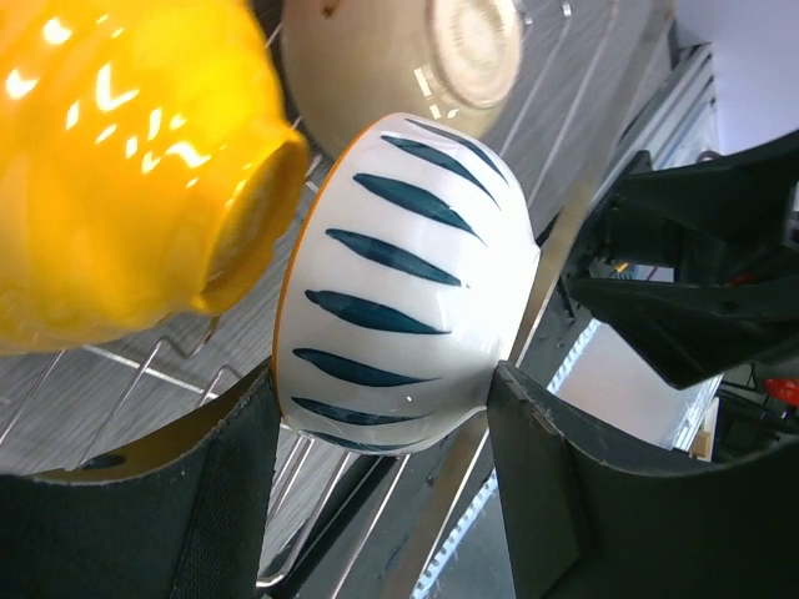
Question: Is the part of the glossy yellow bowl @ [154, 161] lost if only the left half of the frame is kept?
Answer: No.

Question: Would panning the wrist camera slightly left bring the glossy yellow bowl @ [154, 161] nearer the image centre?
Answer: Yes.

